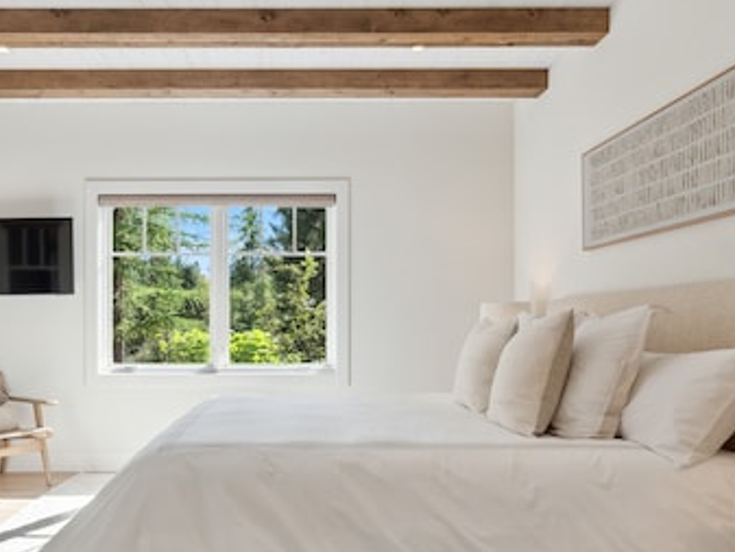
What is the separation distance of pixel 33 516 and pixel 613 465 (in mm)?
3146

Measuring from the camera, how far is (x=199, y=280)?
542 cm

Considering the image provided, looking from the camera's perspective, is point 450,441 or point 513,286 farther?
point 513,286

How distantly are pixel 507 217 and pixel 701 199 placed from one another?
247 centimetres

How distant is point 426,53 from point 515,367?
2572 millimetres

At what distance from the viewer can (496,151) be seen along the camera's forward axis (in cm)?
553

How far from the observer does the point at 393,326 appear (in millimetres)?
5378

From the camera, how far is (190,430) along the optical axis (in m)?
2.37

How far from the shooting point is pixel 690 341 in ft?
9.39

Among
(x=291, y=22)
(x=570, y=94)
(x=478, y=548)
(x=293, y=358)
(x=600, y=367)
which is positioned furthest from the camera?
(x=293, y=358)

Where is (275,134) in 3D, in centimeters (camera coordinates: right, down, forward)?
(-65, -99, 538)

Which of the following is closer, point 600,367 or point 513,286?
point 600,367

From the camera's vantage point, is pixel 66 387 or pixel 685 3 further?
pixel 66 387

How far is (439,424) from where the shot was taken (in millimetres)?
2647

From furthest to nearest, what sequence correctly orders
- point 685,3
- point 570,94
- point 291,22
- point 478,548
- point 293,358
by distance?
point 293,358
point 570,94
point 291,22
point 685,3
point 478,548

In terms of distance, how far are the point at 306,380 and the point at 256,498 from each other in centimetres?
333

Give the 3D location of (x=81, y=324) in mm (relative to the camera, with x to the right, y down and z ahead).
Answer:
(-2014, 337, 5164)

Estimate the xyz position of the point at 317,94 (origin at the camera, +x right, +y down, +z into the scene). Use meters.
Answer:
(-0.33, -1.15, 4.93)

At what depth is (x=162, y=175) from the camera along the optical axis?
5.27m

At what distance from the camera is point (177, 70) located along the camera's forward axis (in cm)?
467

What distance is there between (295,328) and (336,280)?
47 cm

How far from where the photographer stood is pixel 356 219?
5.39 m

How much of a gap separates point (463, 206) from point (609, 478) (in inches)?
140
